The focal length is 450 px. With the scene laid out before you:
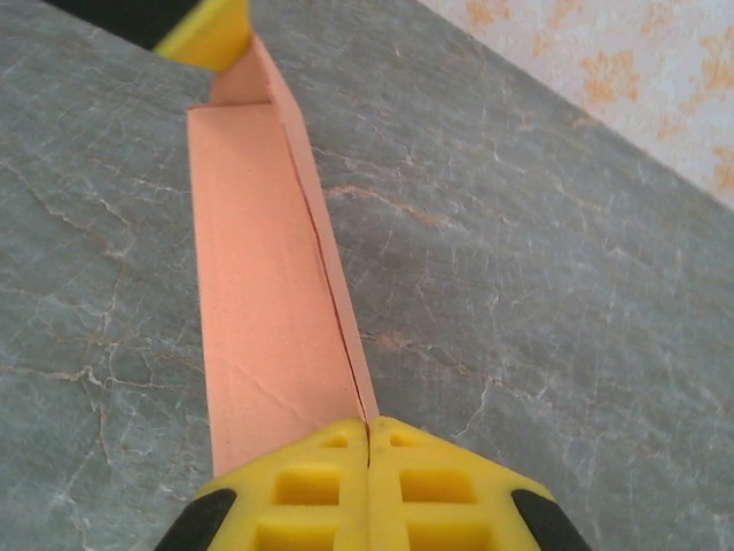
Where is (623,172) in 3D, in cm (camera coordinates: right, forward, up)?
(23.0, 40.6, 9.0)

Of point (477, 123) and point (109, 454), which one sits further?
point (477, 123)

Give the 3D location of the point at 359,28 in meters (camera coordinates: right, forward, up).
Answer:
(-0.012, 0.424, 0.232)

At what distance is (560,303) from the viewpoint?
0.304m

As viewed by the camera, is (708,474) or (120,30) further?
(708,474)

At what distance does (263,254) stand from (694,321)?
13.00 inches

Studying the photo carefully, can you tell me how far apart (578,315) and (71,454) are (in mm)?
296

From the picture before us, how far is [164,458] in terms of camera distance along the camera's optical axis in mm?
199

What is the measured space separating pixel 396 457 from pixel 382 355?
0.589ft

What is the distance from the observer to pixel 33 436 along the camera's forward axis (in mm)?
191

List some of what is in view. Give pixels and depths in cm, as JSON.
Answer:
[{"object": "box", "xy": [265, 299], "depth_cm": 14.0}]

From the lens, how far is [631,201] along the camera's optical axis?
38.5cm

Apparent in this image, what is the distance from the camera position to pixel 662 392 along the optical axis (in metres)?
0.286

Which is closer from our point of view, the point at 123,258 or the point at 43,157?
the point at 123,258

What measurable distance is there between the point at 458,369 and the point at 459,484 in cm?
19.3

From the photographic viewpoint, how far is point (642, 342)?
30.4cm

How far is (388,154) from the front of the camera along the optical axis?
1.117ft

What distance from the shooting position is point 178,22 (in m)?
0.126
